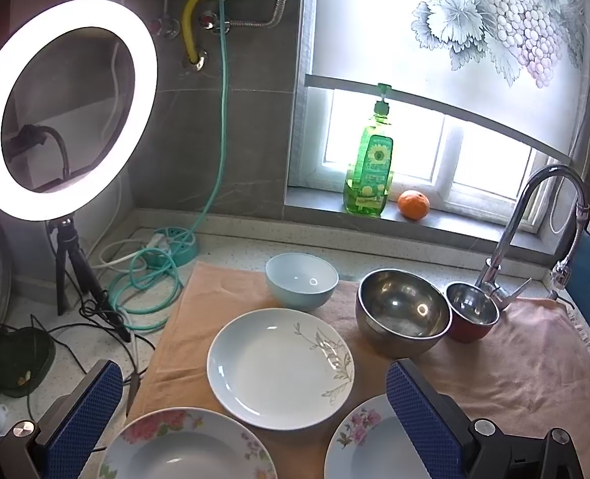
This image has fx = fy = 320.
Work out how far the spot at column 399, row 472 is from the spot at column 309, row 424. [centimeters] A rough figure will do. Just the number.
12
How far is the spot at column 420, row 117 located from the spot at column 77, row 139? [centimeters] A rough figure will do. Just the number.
73
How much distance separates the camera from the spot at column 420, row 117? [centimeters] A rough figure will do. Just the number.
70
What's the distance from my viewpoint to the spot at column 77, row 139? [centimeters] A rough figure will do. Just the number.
40
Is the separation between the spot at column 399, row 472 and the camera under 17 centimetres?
no
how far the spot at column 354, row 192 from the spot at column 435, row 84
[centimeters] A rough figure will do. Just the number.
32
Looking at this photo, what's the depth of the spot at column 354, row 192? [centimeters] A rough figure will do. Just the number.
66
